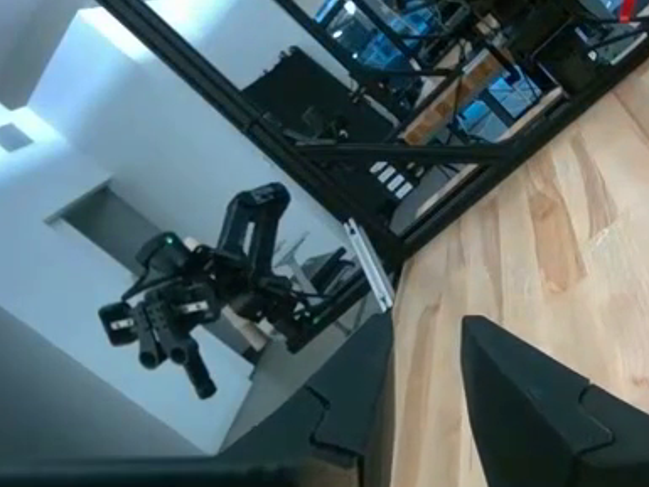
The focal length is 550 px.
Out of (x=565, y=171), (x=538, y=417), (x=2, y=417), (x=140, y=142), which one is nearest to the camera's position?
(x=538, y=417)

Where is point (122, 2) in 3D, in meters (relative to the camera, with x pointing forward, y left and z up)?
(0.708, 0.246, 0.297)

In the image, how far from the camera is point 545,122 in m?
0.672

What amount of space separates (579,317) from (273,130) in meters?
0.506

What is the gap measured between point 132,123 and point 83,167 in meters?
0.550

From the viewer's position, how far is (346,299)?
92.3 centimetres

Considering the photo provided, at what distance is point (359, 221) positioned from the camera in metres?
0.820

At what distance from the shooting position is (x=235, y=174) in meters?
4.041

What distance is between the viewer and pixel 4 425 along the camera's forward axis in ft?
10.624

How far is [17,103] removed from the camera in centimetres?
424.0

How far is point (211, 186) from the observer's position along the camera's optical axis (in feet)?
13.549

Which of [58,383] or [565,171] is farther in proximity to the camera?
[58,383]

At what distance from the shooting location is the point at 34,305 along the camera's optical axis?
358.7 cm

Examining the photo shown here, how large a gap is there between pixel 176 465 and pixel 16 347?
3886mm

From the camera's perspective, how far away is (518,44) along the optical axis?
0.638 meters

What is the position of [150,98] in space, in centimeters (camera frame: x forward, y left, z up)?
(394.4, 118.0, 100.0)

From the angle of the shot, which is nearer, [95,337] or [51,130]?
[95,337]

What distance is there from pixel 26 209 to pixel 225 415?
6.252ft

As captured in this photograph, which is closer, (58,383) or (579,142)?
(579,142)

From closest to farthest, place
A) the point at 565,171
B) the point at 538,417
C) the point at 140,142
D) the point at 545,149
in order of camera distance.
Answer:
the point at 538,417 < the point at 565,171 < the point at 545,149 < the point at 140,142

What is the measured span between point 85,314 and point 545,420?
398.7cm

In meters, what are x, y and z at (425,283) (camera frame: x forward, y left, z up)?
(0.672, -0.127, -0.050)

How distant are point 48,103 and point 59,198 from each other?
0.711 meters
